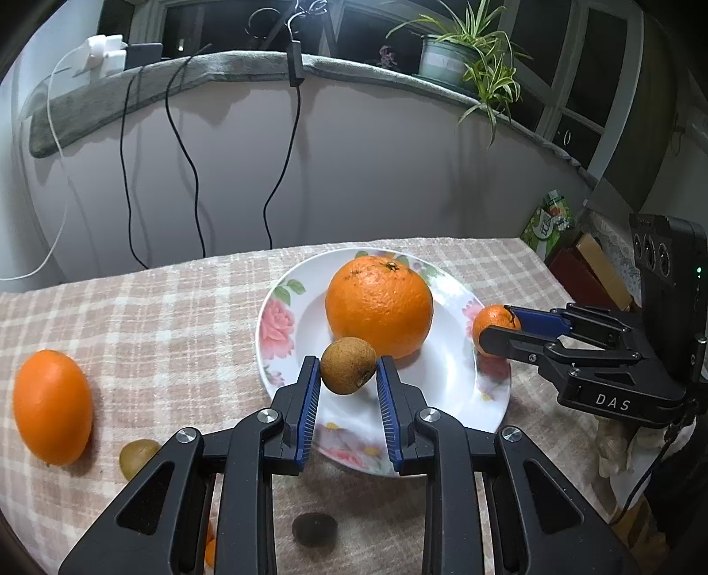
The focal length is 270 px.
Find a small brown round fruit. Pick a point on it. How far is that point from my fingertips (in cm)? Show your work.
Where the fingertips would meet: at (348, 364), depth ≈ 13.1 cm
Small brown round fruit: at (348, 365), depth ≈ 11.6 cm
Ahead = object depth - fingertip depth = 11.6 - 13.1 = -1.5 cm
Right of the fingertips ≈ 0.0 cm
Down from the fingertips ≈ -0.4 cm
Total distance = √(ahead² + right² + down²) = √((-1.5)² + 0.0² + (-0.4)²) = 1.6 cm
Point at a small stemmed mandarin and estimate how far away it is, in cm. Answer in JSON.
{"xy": [494, 320], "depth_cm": 16.2}
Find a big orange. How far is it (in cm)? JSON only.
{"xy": [379, 305], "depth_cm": 15.6}
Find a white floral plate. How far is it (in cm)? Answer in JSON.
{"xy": [283, 319], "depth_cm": 17.6}
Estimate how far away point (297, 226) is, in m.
0.462
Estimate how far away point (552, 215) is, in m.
0.615
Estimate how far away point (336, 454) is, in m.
0.116
